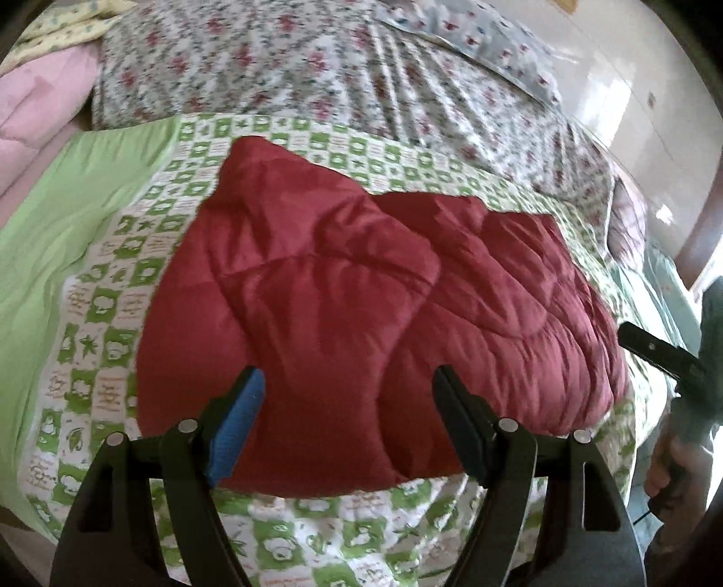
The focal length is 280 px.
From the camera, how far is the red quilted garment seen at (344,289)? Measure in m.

0.185

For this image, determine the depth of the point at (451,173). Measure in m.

0.568

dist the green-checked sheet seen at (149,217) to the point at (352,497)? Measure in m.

0.419

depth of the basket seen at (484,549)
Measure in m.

not in view

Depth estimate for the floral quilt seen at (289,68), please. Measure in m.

0.397

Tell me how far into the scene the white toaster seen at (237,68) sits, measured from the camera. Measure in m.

white toaster not visible

